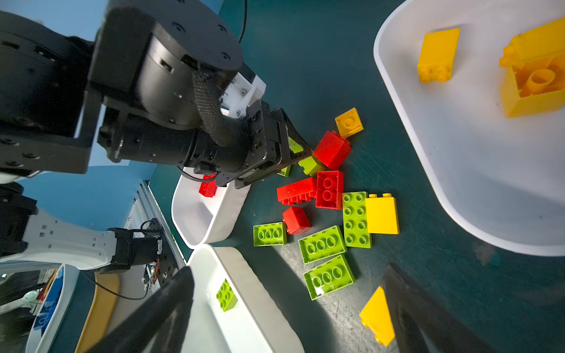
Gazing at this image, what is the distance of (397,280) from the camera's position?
7.9 centimetres

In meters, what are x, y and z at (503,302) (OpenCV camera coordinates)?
(0.192, 0.116, 0.173)

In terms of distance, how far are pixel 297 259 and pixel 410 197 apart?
0.17m

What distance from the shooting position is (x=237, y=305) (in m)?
0.34

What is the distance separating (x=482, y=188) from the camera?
0.640ft

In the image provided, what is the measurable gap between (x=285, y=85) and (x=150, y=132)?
11.52 inches

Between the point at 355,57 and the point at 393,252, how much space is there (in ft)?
0.88

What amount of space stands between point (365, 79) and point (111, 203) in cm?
88.8

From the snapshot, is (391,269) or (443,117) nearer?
(391,269)

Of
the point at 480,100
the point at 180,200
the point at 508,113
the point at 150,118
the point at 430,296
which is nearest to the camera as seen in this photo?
the point at 430,296

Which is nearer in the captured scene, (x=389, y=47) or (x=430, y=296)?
(x=430, y=296)

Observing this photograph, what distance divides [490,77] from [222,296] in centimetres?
46.7

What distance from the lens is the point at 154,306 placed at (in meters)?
0.07

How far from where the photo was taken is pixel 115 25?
0.10m

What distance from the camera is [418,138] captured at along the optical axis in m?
0.18

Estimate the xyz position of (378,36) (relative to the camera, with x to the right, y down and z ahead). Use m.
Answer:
(0.110, -0.137, 0.230)

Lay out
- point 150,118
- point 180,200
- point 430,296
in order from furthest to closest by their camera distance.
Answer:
point 180,200 > point 150,118 > point 430,296

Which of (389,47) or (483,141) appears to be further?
(389,47)

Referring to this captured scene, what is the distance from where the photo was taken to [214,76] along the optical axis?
12.7cm

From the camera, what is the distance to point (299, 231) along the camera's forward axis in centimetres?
29.1

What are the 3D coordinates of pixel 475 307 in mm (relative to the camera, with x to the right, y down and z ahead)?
(176, 126, 183)

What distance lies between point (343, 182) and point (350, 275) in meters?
0.11

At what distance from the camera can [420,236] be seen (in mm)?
218
